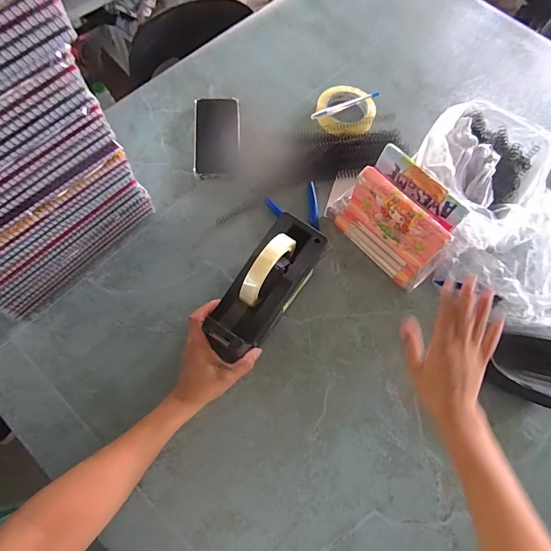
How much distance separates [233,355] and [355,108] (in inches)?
19.90

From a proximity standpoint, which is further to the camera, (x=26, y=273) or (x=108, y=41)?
(x=108, y=41)

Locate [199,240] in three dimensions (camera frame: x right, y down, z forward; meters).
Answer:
(-0.123, -0.056, 0.587)

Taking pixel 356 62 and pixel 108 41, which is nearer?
pixel 356 62

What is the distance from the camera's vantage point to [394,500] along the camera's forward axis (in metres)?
0.47

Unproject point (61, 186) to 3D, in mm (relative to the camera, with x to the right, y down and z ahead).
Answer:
(-245, -101, 417)

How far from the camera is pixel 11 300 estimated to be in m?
0.49

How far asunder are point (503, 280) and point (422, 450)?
270 mm

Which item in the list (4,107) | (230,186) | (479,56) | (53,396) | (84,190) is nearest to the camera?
(4,107)

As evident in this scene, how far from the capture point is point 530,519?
0.32m

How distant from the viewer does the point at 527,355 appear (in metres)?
0.54

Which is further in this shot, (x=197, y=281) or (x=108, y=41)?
(x=108, y=41)

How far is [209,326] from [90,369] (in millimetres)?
208

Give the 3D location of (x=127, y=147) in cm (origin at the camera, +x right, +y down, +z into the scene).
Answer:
(-25.9, -22.5, 63.8)

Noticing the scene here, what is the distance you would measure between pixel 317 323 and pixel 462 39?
0.72m

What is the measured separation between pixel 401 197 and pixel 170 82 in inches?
19.85

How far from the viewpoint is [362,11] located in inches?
32.23

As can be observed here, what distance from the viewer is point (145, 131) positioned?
2.180 feet

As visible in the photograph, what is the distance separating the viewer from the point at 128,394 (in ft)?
1.65

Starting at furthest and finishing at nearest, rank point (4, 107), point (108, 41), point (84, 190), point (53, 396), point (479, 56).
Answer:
point (108, 41) > point (479, 56) > point (53, 396) > point (84, 190) > point (4, 107)

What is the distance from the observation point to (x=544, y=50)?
0.80 metres

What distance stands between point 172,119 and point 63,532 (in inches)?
24.70

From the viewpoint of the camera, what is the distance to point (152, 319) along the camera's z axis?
0.55m
